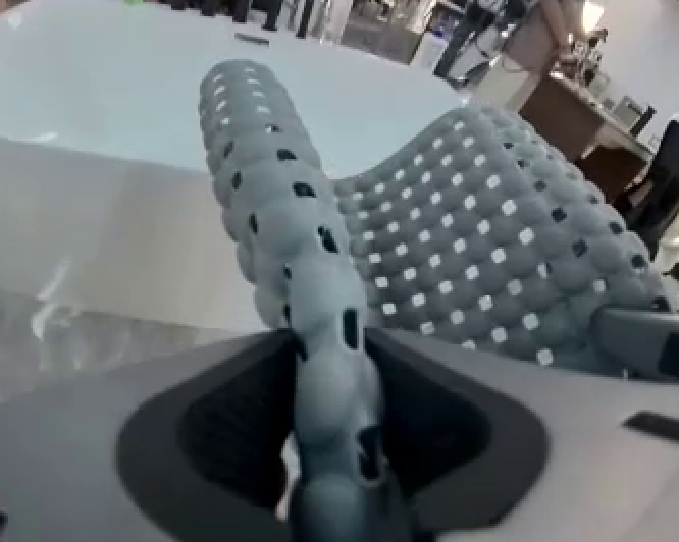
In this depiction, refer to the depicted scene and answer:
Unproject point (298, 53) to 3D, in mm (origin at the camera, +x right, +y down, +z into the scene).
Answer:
(-115, -598, 707)

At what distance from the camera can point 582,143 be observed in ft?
3.72

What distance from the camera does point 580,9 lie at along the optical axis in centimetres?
86.9

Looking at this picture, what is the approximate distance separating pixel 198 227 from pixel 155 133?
164 millimetres

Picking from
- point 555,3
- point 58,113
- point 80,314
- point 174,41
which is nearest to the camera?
point 58,113

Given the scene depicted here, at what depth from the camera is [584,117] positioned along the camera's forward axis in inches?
42.54

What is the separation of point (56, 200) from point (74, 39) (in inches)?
16.85

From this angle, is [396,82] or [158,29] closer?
[158,29]

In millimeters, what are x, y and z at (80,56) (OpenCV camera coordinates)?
(-535, -396, 401)

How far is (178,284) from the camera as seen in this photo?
625mm

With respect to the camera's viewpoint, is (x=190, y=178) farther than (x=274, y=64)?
No

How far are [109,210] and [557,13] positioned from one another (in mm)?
1781

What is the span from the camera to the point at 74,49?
404 mm

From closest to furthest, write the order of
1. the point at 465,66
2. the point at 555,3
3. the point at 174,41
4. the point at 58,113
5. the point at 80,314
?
the point at 58,113 → the point at 174,41 → the point at 80,314 → the point at 555,3 → the point at 465,66

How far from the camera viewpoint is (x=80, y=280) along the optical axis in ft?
1.88

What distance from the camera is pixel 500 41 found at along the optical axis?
1221mm

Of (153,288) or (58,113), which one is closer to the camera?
(58,113)

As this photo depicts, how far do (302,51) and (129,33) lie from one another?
479mm

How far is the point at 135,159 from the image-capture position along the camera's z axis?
1.112ft

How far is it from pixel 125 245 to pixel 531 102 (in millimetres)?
1845

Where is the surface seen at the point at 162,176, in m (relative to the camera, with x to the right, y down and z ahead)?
(-0.244, -0.119, 0.369)

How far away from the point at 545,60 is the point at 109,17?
183.2 centimetres

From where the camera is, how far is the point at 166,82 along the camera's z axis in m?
0.45
